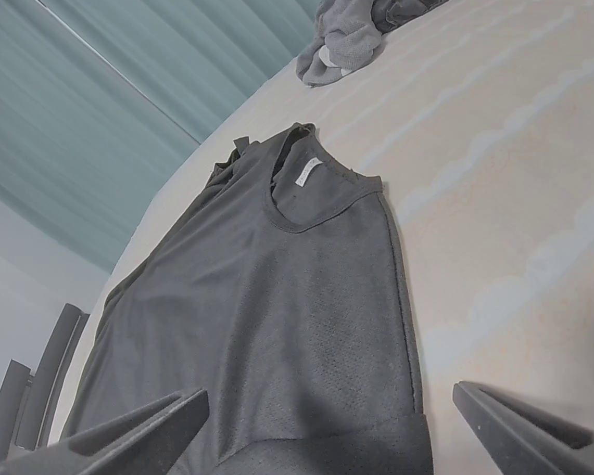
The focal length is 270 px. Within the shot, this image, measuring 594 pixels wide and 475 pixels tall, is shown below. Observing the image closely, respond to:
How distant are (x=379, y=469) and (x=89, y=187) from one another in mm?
2363

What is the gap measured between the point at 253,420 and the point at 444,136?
202 millimetres

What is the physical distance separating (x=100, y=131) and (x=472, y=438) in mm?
2135

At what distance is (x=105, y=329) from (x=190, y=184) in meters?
0.41

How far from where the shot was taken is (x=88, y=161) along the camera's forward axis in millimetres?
1627

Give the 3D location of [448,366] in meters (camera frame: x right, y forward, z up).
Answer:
(0.056, 0.083, -0.048)

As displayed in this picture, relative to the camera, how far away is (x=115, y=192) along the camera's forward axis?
181.3cm

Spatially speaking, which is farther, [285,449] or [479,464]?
[285,449]

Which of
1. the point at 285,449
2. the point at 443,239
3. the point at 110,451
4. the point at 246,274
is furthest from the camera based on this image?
the point at 246,274

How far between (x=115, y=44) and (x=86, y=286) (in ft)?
6.31

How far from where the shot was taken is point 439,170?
0.14m

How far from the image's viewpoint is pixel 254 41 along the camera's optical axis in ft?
4.30

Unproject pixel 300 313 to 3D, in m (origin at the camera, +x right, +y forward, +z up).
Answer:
(0.001, 0.145, -0.042)

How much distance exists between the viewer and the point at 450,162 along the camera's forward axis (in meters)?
0.14

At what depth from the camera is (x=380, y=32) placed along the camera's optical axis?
0.42 meters

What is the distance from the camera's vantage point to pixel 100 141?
1559 millimetres

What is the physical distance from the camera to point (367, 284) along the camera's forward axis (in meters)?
0.13

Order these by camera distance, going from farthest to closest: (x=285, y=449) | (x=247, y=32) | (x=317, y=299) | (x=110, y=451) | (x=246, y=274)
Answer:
1. (x=247, y=32)
2. (x=246, y=274)
3. (x=317, y=299)
4. (x=285, y=449)
5. (x=110, y=451)

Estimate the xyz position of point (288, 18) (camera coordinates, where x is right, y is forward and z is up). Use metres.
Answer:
(-0.070, 1.241, 1.188)

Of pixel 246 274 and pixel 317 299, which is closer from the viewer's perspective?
pixel 317 299

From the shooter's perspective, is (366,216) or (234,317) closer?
(366,216)

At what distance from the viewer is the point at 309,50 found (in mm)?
474
